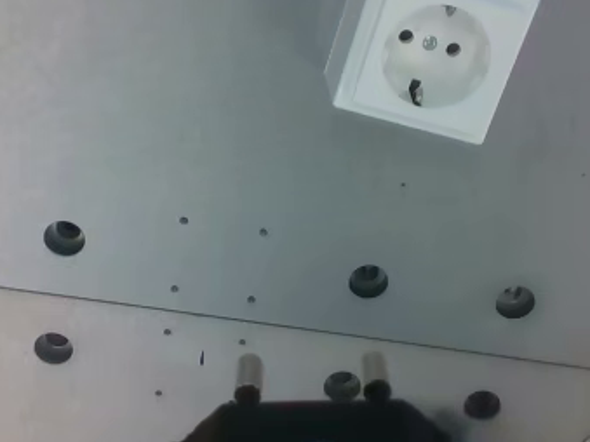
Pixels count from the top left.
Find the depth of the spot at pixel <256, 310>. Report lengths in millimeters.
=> About 492 mm
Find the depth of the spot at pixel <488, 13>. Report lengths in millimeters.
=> About 377 mm
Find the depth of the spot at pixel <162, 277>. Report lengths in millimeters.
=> About 485 mm
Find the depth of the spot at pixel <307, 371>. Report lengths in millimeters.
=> About 508 mm
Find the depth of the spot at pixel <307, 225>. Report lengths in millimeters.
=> About 472 mm
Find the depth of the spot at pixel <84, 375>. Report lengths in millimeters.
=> About 509 mm
